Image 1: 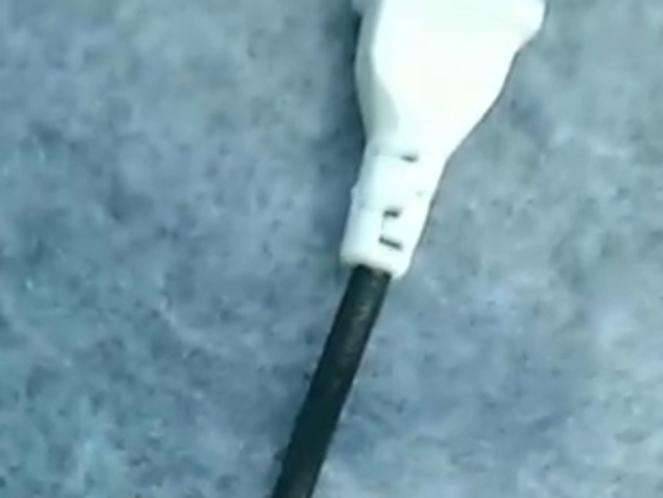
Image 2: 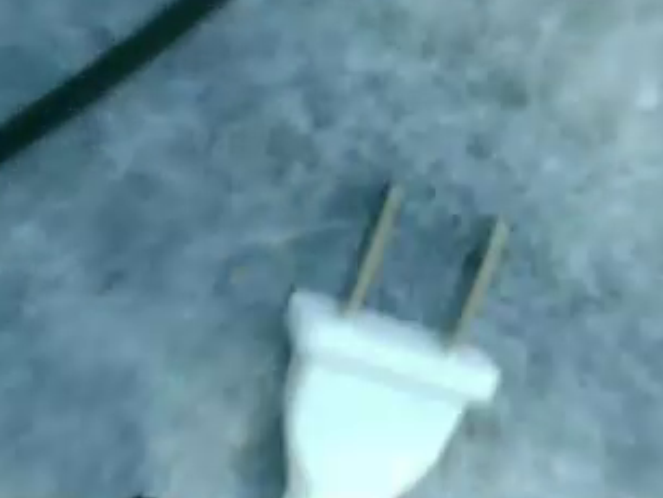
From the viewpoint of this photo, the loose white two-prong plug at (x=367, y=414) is 10.7 centimetres away.
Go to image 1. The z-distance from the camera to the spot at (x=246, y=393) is 13.0 centimetres.
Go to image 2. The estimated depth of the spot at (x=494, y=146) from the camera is 11.4 centimetres.
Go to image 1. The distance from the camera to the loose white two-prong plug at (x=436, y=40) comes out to 12.8 centimetres.
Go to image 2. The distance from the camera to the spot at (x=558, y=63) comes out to 11.4 centimetres.
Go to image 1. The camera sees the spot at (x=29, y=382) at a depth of 12.4 centimetres.
